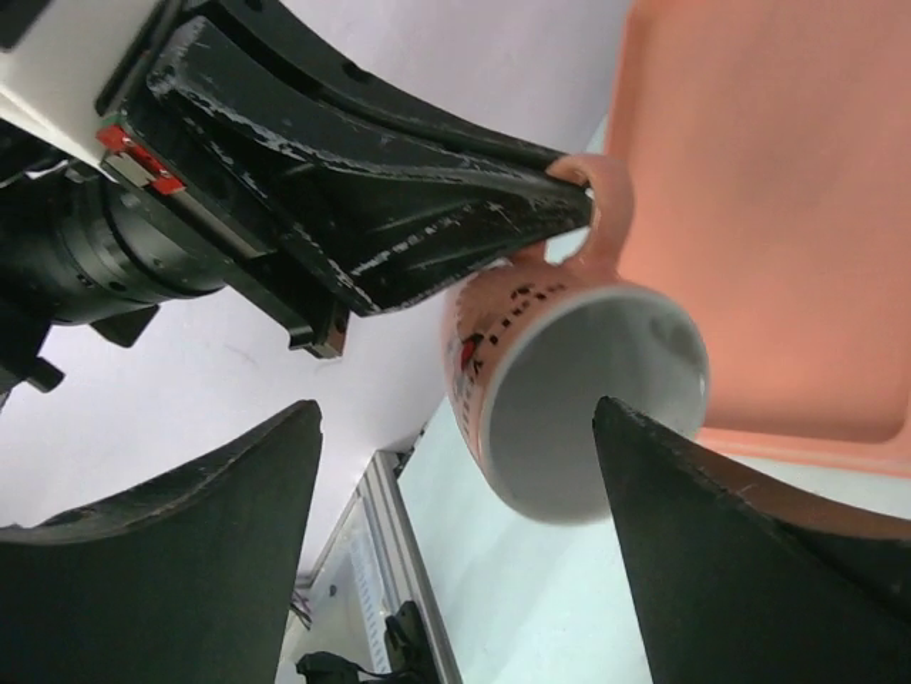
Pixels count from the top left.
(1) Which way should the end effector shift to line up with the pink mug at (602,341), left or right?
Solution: right
